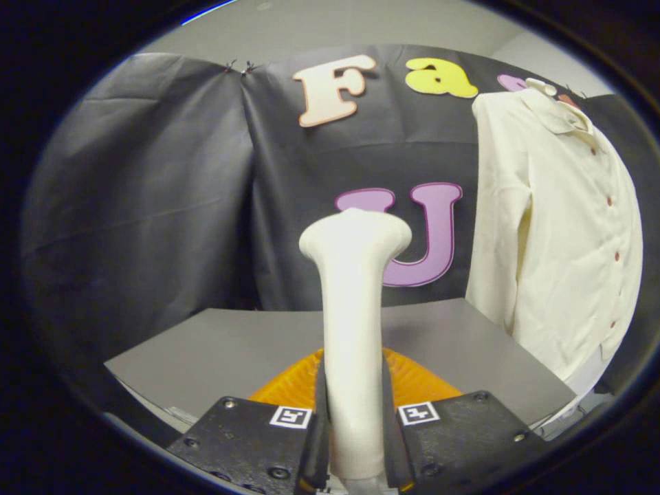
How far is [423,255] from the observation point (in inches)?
21.32

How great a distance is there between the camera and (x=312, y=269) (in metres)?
0.61

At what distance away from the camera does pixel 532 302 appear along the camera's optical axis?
0.17 metres

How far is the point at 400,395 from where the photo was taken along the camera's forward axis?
0.08 m

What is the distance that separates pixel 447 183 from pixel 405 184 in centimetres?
10.9

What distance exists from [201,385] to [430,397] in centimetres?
22.6

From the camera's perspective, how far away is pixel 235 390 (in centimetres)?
16.4

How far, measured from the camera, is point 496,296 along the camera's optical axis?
226 mm

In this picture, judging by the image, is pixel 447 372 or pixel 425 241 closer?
pixel 447 372

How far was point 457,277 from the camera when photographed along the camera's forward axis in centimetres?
53.7

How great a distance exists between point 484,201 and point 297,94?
0.64m

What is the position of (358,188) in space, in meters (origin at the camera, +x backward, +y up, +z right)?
(-0.551, 0.174, 0.069)

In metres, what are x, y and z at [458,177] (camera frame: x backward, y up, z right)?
(-0.473, 0.206, 0.314)

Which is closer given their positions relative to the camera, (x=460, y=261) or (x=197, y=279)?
(x=197, y=279)

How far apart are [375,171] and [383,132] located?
0.13 meters

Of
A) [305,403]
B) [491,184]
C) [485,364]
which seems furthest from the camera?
[491,184]

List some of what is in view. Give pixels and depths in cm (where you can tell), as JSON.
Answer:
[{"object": "flat grey tabletop", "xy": [240, 350], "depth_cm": 25.2}, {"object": "cream-white plastic garment steamer handle", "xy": [354, 309]}, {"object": "cream long-sleeved button-front shirt", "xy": [556, 233]}]

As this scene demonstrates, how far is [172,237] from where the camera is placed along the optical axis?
0.39 m
